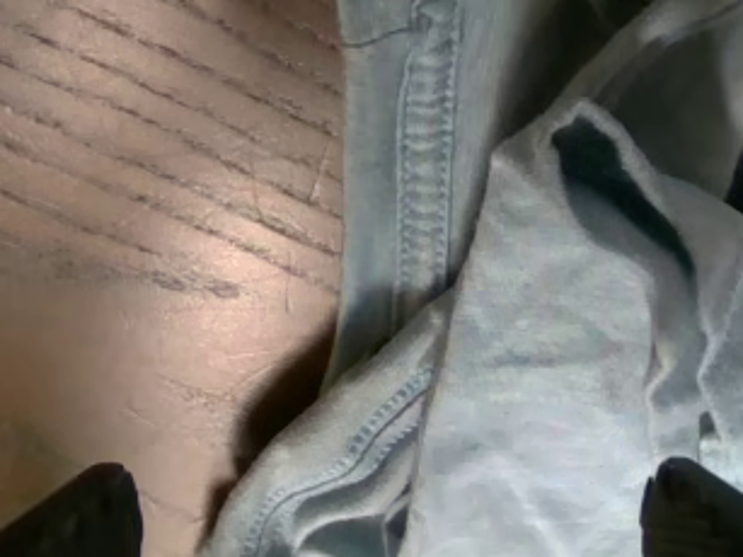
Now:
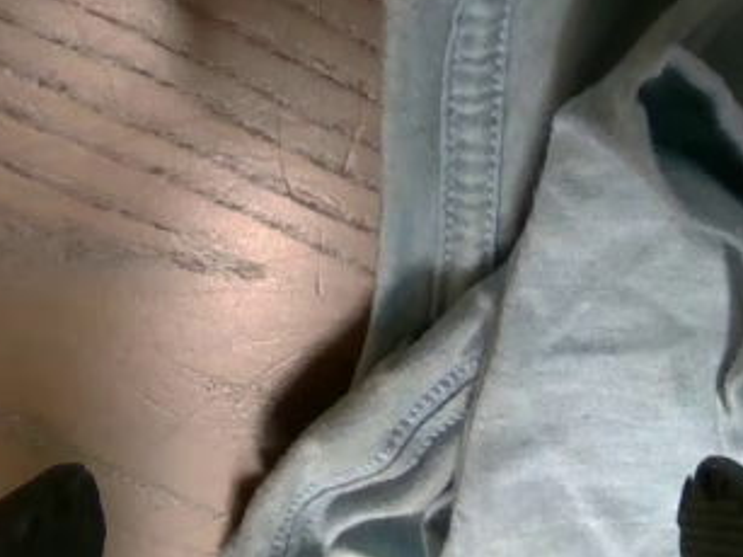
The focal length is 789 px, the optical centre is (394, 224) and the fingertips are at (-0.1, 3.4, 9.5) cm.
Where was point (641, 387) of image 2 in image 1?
[577, 396]
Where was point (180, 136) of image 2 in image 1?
[162, 168]
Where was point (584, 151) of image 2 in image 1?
[516, 185]
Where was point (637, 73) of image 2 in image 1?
[552, 122]
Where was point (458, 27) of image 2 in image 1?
[410, 75]
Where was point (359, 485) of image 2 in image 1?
[324, 489]
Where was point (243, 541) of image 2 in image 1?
[217, 542]
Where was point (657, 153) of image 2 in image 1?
[567, 190]
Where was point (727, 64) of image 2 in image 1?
[636, 112]
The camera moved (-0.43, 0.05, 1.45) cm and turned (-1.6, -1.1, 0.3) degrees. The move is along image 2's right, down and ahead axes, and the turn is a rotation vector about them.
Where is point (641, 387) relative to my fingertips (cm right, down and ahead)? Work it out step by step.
Match in image 1: (577, 396)
Lens distortion: small
Corrected for the turn = (577, 396) rotated by (1.6, 1.1, -0.3) degrees = (593, 373)
Shift in x = 593 - 641 = -48 px
Pixels from centre = 593 - 394 = 199 px
Depth = (focal length · move right - pixels from centre · move ahead) / shift = (789 · (-0.43) - 199 · 1.45) / (-48) = (-339.27 - 288.55) / (-48) = -627.82 / (-48) = 13.1 cm
Right of the camera = (x - centre x) · depth / focal length = (641 - 394) · 13.1 / 789 = 4.1 cm
Down from the camera = (y - centre y) · depth / focal length = (387 - 224) · 13.1 / 789 = 2.7 cm
Offset = (right, down, depth) - fingertips = (4.1, 2.7, 13.1) - (-0.1, 3.4, 9.5) = (4.2, -0.7, 3.6) cm
Between the fingers? no
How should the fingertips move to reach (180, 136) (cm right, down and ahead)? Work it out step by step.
Match in image 1: (162, 168)
Lens distortion: small, but there's too little parallax to triangulate reliably
Depth by eye ≈ 12.7 cm
Right of the camera = (x - centre x) · depth / focal length = (180 - 394) · 12.7 / 789 = -3.4 cm
Down from the camera = (y - centre y) · depth / focal length = (136 - 224) · 12.7 / 789 = -1.4 cm
Offset = (right, down, depth) - fingertips = (-3.4, -1.4, 12.7) - (-0.1, 3.4, 9.5) = (-3.3, -4.8, 3.2) cm
Between the fingers? no
